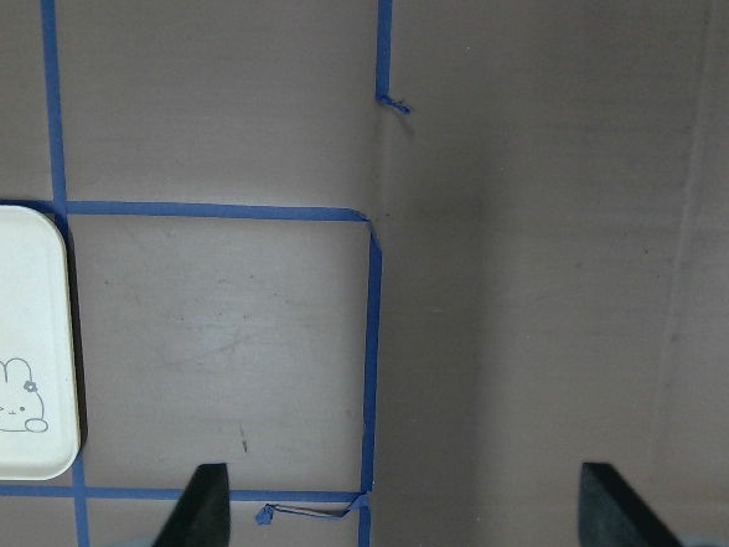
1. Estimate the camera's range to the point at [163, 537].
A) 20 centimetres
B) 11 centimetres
B
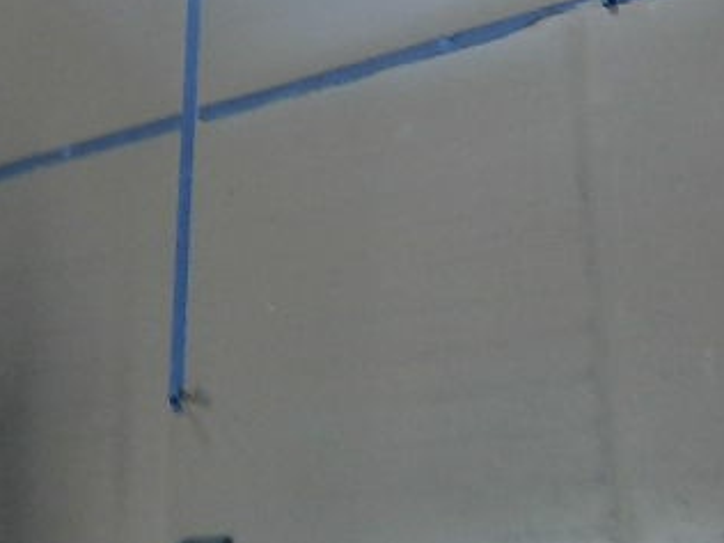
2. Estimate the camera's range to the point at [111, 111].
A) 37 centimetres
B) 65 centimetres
B
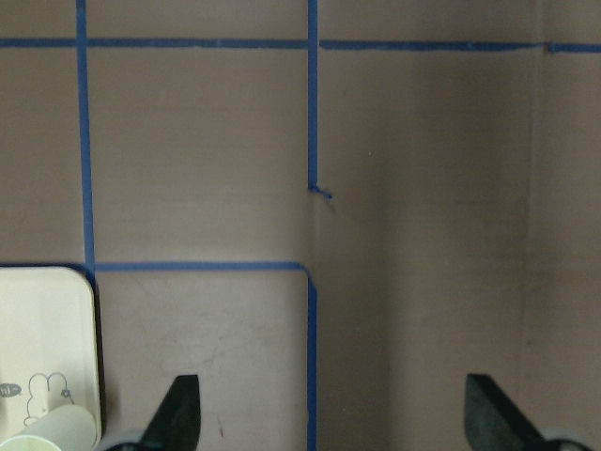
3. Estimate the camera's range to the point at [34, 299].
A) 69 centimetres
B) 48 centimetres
B
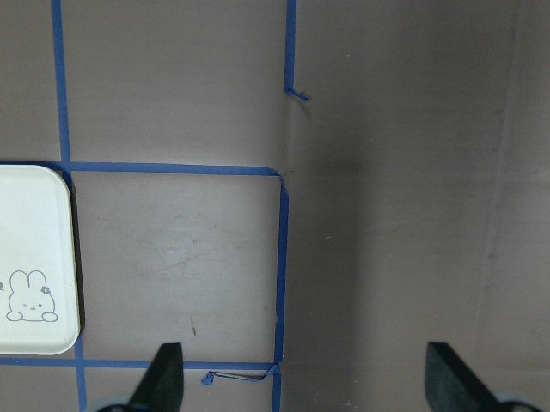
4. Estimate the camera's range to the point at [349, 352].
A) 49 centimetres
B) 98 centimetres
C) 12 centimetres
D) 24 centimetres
A
